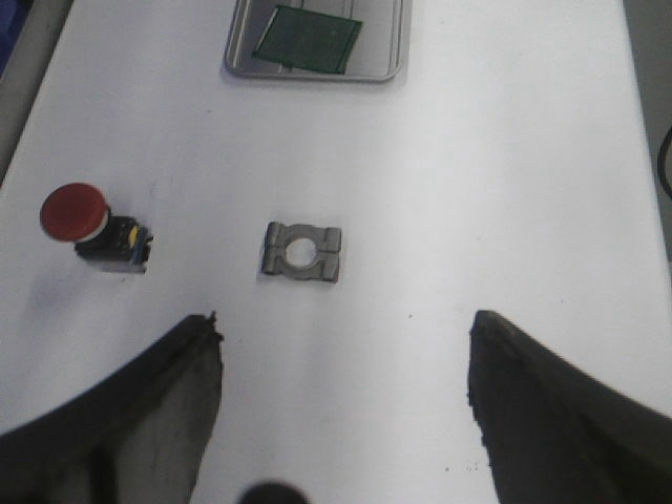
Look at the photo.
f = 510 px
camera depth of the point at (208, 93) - 42 centimetres
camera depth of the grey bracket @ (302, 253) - 36 centimetres
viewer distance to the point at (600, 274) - 34 centimetres
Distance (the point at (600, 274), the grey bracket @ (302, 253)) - 20 centimetres
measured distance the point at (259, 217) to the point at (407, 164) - 12 centimetres
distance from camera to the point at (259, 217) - 38 centimetres
